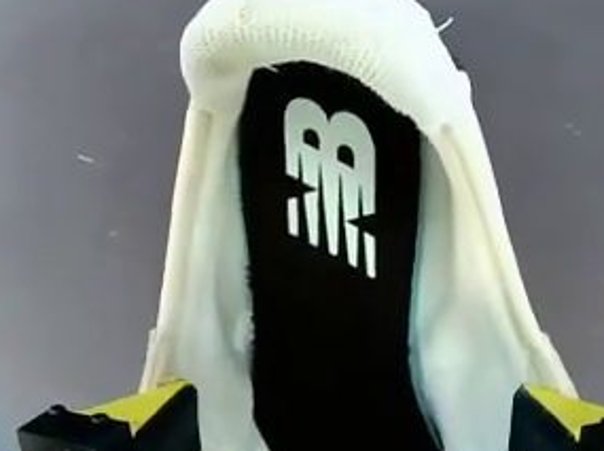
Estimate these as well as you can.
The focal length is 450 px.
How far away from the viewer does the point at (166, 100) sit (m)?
0.191
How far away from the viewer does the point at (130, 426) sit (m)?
0.078
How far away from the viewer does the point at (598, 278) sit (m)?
0.169
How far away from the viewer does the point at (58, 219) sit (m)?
0.213
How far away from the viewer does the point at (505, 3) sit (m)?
0.157
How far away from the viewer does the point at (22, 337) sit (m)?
0.235
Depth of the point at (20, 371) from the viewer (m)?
0.242
